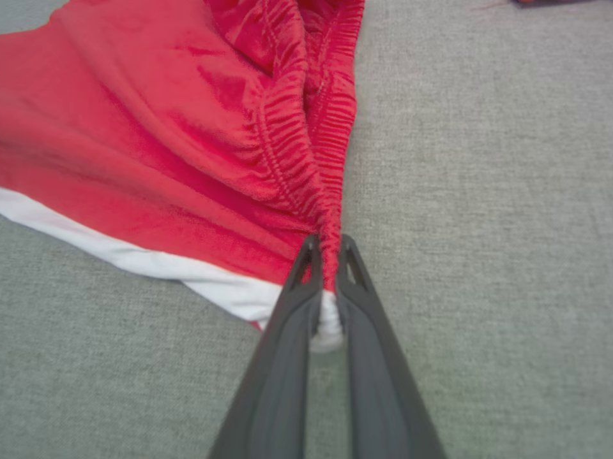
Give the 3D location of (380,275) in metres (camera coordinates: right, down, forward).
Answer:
(0.025, 0.016, 0.106)

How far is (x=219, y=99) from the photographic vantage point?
14.1 cm

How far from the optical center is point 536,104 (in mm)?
129

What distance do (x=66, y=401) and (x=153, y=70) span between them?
0.462 feet

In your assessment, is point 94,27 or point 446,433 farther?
point 94,27

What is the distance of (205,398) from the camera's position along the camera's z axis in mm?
98

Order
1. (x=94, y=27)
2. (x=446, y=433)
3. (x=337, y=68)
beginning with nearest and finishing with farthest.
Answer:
(x=446, y=433), (x=337, y=68), (x=94, y=27)

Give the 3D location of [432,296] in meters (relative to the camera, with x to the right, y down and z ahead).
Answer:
(0.042, 0.022, 0.101)

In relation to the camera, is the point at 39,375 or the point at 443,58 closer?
the point at 39,375

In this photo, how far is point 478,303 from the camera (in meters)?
0.098

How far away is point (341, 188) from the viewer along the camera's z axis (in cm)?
12.0

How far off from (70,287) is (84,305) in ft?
0.038

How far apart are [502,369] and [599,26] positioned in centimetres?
19.2

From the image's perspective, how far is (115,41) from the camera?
0.163 metres

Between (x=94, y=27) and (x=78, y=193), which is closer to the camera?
(x=78, y=193)

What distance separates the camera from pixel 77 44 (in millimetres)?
165

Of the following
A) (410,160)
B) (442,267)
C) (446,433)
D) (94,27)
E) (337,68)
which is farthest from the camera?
(94,27)

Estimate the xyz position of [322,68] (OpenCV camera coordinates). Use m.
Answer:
(0.007, -0.077, 0.147)

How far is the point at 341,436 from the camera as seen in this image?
88 millimetres

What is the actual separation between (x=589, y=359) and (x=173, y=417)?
126 mm

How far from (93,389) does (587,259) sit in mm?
170

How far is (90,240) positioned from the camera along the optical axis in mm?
130
